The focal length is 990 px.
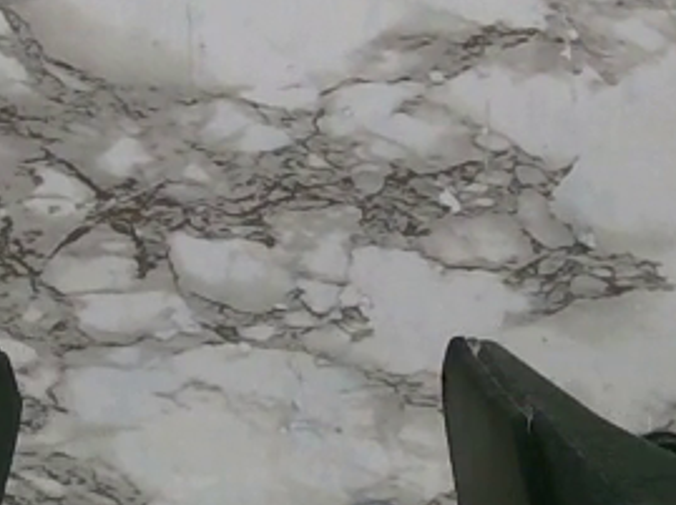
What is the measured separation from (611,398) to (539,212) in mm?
68

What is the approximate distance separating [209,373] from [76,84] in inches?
3.89

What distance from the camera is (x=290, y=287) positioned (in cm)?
30.8

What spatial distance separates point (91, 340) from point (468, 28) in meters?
0.18

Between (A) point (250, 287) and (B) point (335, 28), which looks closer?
(A) point (250, 287)

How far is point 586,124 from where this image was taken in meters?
0.37

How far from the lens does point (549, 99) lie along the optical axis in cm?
37.0

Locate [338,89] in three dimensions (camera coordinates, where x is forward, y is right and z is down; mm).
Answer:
(337, 0, -56)

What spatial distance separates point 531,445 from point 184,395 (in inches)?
7.67

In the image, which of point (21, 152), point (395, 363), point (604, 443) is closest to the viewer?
point (604, 443)

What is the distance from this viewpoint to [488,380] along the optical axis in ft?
0.41

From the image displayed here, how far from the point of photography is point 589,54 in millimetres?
384

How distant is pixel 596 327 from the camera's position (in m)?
0.35

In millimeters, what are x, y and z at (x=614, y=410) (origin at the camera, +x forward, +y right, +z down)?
(339, 93, 53)

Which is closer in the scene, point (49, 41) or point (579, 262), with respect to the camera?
point (49, 41)

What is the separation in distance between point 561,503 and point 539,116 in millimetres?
286

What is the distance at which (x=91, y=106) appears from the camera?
0.30m

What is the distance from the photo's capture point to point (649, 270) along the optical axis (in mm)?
363

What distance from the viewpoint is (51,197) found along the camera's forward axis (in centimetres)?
28.8

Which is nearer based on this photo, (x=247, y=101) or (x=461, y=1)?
(x=247, y=101)

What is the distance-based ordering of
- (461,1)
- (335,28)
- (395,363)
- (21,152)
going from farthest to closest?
(461,1) > (335,28) > (395,363) > (21,152)

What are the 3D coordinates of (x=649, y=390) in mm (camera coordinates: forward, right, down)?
(347, 107, 48)

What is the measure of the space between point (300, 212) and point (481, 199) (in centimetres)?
6.7
